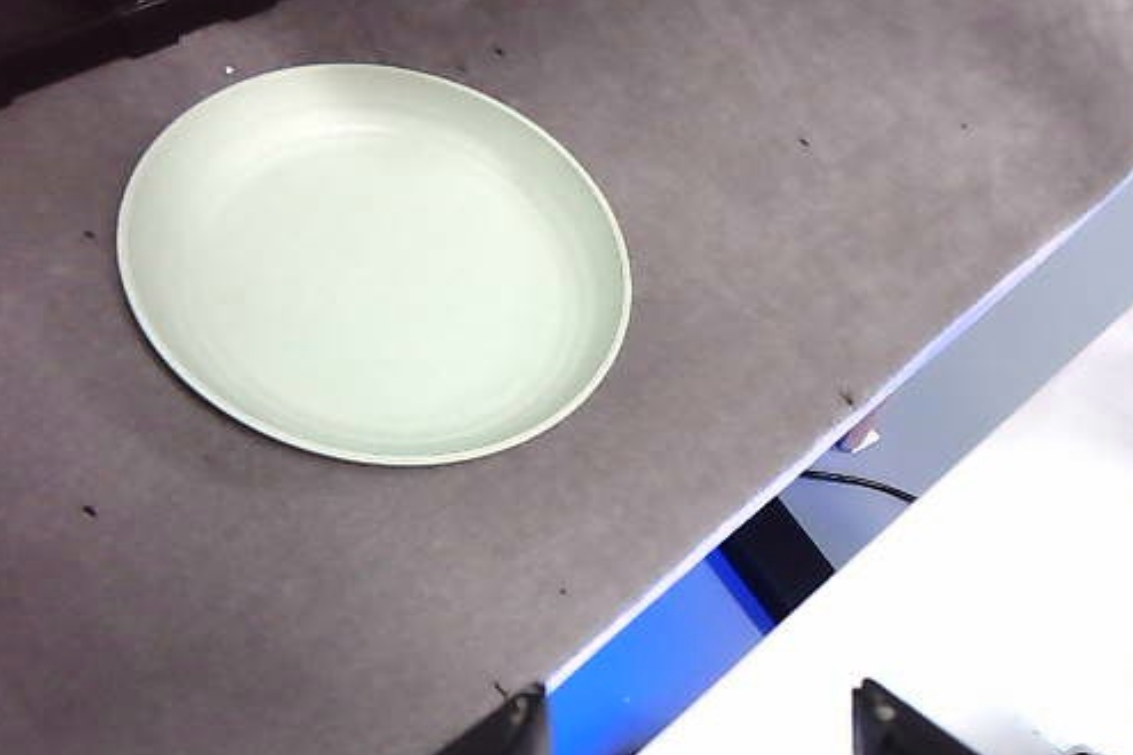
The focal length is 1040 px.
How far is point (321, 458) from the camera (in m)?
0.41
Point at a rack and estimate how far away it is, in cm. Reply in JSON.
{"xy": [90, 12], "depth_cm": 43.9}
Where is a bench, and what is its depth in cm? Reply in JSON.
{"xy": [868, 163], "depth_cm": 57.4}
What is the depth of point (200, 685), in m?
0.36
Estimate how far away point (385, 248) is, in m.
0.45
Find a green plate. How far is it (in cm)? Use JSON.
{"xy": [376, 261], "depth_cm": 44.4}
